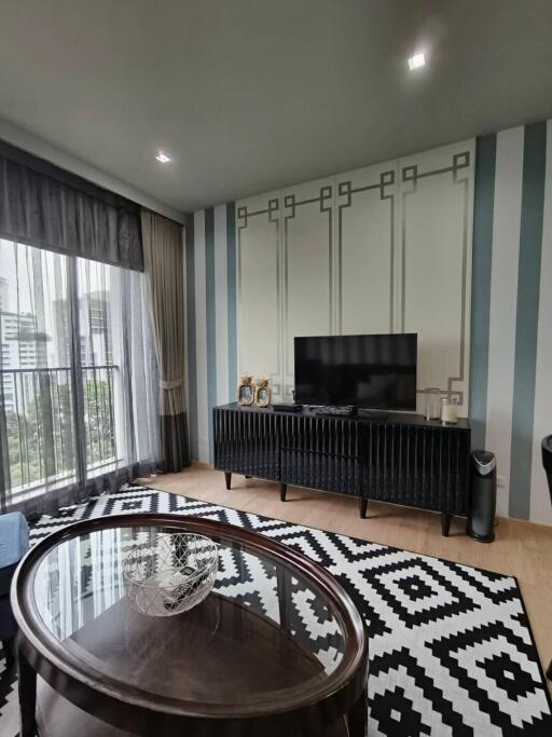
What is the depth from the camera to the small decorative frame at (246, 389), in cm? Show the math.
Edge pixels: (247, 376), (245, 406)
True span across the view: about 28.3 cm
Span in the image = sqrt((247 - 245)^2 + (406 - 376)^2) = 30 px
Focal length: about 340 px
Distance from the camera = focal length * true span / span in the image = 340 * 28.3 / 30 = 320.7 cm
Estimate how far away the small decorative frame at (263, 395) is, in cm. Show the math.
Edge pixels: (263, 379), (263, 407)
True span across the view: about 25.9 cm
Span in the image = 407 - 379 = 28 px
Distance from the camera = focal length * true span / span in the image = 340 * 25.9 / 28 = 314.5 cm
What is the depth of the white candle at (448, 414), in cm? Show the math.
Edge pixels: (449, 402), (449, 424)
True span across the view: about 15.0 cm
Span in the image = 424 - 402 = 22 px
Distance from the camera = focal length * true span / span in the image = 340 * 15.0 / 22 = 231.8 cm
